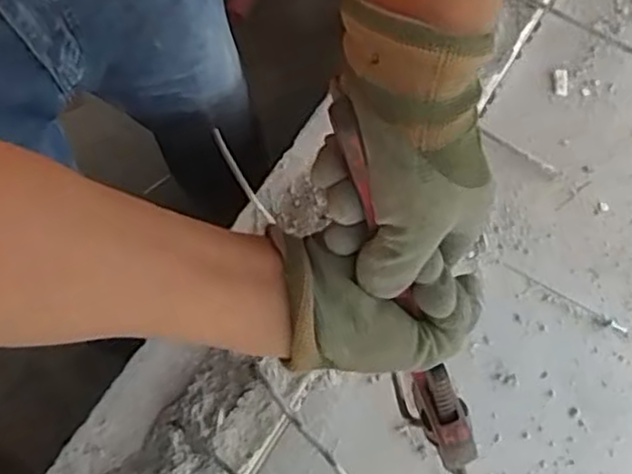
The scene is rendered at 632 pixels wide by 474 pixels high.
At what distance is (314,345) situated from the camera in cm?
36.5

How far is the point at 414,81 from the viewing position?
0.976 ft

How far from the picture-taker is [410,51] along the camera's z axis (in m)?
0.295

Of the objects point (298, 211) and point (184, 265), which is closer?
point (184, 265)

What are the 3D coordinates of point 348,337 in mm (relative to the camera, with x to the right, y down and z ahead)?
(17, 55, 371)

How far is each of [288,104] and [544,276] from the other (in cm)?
80.6

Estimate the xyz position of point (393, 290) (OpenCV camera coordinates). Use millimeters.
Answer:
(43, 30, 381)

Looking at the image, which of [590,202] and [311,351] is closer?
[311,351]

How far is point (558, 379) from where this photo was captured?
1.951 feet

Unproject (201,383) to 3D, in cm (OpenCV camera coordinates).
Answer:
(-9.8, 12.5, 57.5)

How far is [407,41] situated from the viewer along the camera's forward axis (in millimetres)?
295

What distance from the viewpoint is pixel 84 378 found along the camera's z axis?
3.639 ft

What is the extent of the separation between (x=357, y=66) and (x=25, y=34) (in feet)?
1.092

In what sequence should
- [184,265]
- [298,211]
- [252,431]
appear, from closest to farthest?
[184,265] → [252,431] → [298,211]

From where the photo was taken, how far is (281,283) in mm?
364

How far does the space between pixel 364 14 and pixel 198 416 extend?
0.366 meters

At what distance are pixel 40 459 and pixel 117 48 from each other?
72.9 cm

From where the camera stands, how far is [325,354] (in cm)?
36.9

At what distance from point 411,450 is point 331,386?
0.277ft

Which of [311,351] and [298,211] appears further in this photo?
[298,211]

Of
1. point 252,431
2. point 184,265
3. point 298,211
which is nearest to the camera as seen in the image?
point 184,265

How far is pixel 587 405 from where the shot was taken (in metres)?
0.585

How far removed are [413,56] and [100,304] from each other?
0.175 meters
